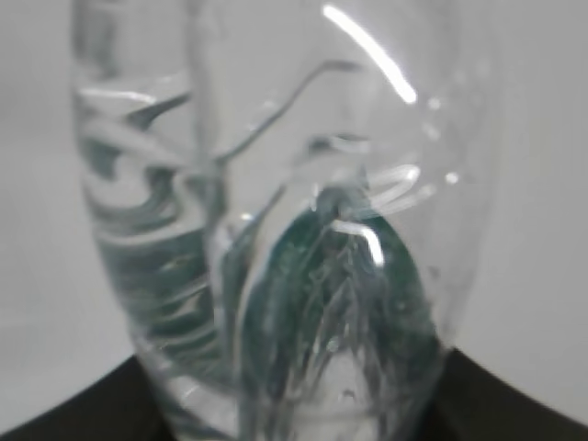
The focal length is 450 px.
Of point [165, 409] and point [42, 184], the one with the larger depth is point [42, 184].
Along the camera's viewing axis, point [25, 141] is 34.2 cm out.
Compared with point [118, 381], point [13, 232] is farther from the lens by 26.3 cm.
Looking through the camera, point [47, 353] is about 37.3 cm away.
